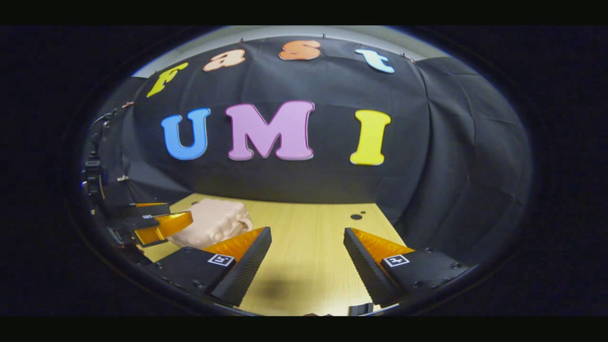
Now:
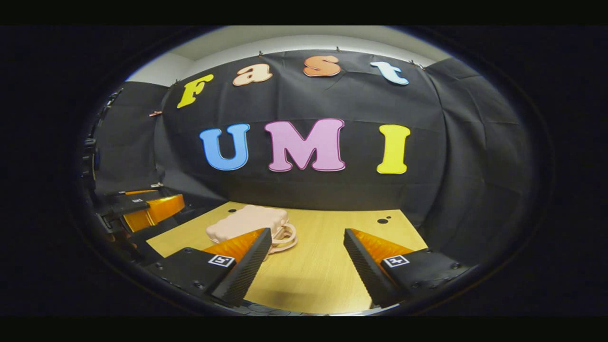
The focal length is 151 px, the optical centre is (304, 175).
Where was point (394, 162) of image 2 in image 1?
[370, 151]
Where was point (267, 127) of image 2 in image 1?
[228, 111]
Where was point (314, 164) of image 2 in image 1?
[278, 152]
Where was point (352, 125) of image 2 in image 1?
[324, 109]
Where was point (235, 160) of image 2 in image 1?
[194, 148]
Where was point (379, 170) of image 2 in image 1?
[352, 160]
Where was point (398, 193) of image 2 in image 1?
[373, 186]
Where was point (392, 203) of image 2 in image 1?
[366, 196]
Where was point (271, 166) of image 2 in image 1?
[231, 154]
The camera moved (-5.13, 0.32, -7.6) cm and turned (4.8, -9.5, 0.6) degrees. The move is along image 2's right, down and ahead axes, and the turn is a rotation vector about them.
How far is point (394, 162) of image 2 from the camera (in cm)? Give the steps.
Same point in image 1: (370, 151)
Lens distortion: too large to triangulate
Estimated depth: about 64.5 cm
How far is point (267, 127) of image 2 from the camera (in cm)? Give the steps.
Same point in image 1: (228, 111)
Lens distortion: too large to triangulate
Estimated depth: about 67.7 cm
